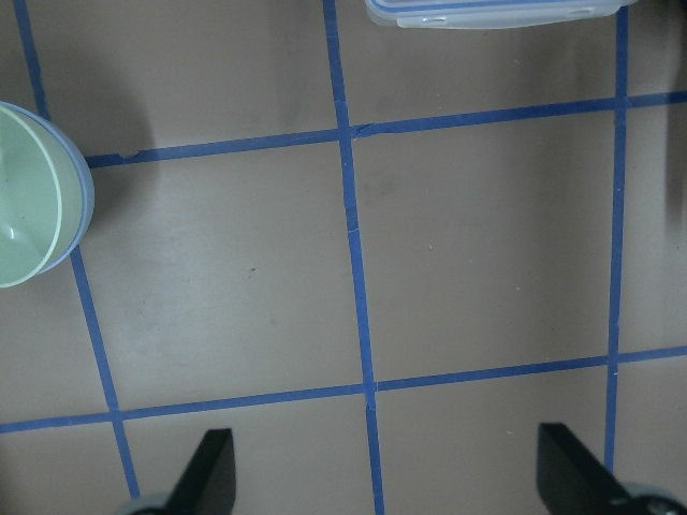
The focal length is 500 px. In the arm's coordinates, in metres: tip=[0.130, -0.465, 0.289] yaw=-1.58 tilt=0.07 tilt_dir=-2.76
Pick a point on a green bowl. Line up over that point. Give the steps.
Green bowl: pixel (41, 203)
Spot straight below the gripper: (350, 263)
Error right in the image ≈ -0.257 m
Error up in the image ≈ 0.062 m
Image right, in the arm's axes = (cos(yaw), sin(yaw)) = (cos(-1.58), sin(-1.58)) = (-0.009, -1.000)
Image up, in the arm's axes = (-sin(yaw), cos(yaw)) = (1.000, -0.009)
Move = error right · image right + error up · image up = -0.257 · (-0.009, -1.000) + 0.062 · (1.000, -0.009) = (0.064, 0.256) m
Goal = tip + move = (0.130, -0.465) + (0.064, 0.256) = (0.194, -0.209) m
Length of the move = √(0.064² + 0.256²) = 0.264 m
Lined up before moving (within 0.02 m)? 0.264 ≥ 0.02, so no
